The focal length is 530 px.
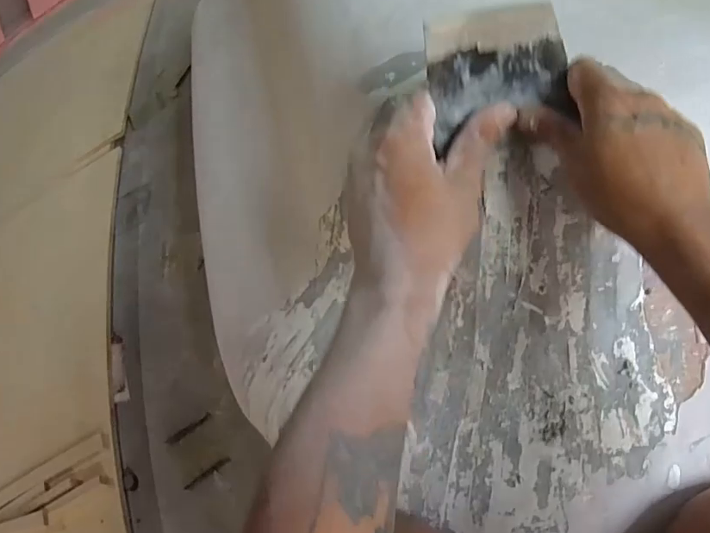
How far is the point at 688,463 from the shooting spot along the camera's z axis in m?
0.356

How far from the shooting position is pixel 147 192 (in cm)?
134.3

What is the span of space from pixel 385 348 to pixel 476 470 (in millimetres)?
186

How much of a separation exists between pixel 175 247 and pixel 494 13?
105.6 cm

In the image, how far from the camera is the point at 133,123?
1.555 m

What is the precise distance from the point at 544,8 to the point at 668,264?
16.6 cm

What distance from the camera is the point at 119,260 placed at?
124.0 centimetres

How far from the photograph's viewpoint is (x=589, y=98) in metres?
0.270

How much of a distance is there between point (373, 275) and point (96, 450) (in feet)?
2.704

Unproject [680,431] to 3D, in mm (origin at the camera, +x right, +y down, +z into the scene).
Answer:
(265, 133, 361)

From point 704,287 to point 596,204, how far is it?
0.078 metres

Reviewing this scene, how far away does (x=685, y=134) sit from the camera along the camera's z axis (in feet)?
0.831

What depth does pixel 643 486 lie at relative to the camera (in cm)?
36.1

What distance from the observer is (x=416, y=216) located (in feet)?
0.958

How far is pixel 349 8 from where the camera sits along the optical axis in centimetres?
47.9

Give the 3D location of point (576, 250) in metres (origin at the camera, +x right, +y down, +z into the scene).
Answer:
(0.153, -0.014, 0.347)

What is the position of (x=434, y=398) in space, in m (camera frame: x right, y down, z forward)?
(0.064, 0.108, 0.423)
